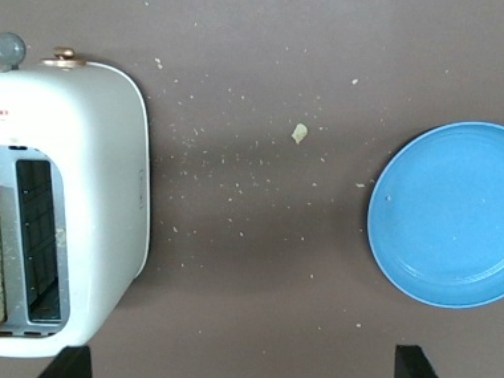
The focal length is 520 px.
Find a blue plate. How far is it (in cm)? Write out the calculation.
Position in the image: (466, 203)
Edge pixels: (464, 122), (464, 307)
Size in the image = 307 - 122 = 185 px
Physical size ≈ 19.7 cm
Distance = focal length · physical size / size in the image = 520 · 19.7 / 185 = 55.4 cm
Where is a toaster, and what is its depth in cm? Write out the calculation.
Position in the image: (56, 126)
Edge pixels: (29, 66), (29, 356)
Size in the image = 356 - 66 = 290 px
Physical size ≈ 22.1 cm
Distance = focal length · physical size / size in the image = 520 · 22.1 / 290 = 39.6 cm
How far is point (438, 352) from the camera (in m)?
0.578
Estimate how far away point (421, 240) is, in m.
0.544
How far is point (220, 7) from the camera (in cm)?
49.7
